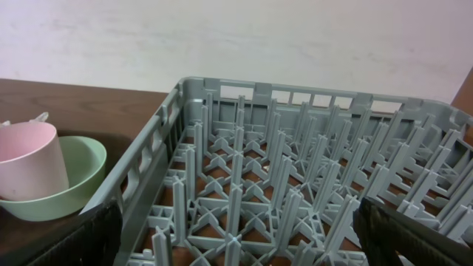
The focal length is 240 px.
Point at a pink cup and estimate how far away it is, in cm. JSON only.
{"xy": [33, 174], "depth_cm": 23.9}
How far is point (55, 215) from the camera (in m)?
0.257
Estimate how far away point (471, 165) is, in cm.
34.0
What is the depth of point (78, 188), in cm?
25.4
